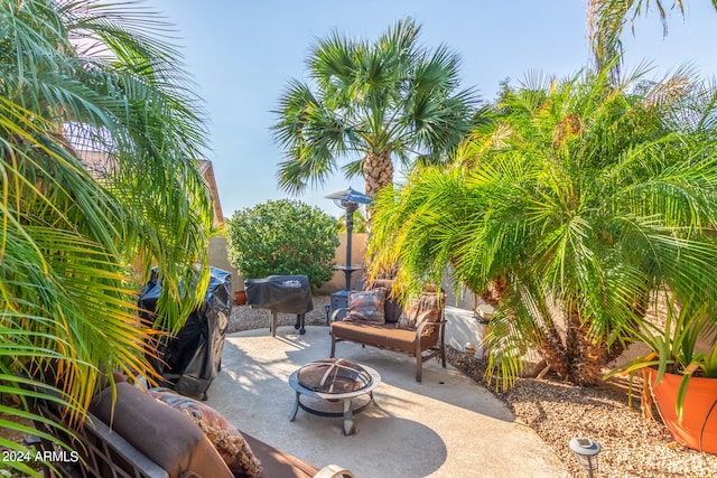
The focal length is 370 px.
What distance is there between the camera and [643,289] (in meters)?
2.61

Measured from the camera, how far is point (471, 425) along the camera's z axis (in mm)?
3592

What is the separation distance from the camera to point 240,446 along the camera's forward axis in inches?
72.6

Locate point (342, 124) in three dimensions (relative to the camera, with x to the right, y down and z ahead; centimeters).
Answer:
(-31, -217, 699)

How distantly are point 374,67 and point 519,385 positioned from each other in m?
5.41

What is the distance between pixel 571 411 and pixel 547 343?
747 millimetres

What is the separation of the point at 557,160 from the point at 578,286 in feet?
3.62

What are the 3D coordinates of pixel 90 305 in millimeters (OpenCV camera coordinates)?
(-1068, 263, 1466)

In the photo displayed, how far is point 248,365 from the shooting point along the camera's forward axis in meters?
5.23

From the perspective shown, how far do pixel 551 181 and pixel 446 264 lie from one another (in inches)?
44.7

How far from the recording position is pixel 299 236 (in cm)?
935

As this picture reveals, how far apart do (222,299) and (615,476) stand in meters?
4.07

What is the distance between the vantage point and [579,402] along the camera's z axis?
3746 mm

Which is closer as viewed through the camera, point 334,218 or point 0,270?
point 0,270

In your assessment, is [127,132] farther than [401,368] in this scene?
No

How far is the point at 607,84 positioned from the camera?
3383mm

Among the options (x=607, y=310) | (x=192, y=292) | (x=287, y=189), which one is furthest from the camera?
(x=287, y=189)

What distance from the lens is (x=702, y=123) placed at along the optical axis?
9.82ft

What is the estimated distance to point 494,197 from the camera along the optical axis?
3137 millimetres

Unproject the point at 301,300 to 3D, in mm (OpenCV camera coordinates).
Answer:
(-1023, 1114, 6660)

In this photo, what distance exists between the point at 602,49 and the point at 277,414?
493 cm

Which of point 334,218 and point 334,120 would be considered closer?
point 334,120

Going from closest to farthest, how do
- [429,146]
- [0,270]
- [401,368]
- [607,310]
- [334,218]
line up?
[0,270]
[607,310]
[401,368]
[429,146]
[334,218]
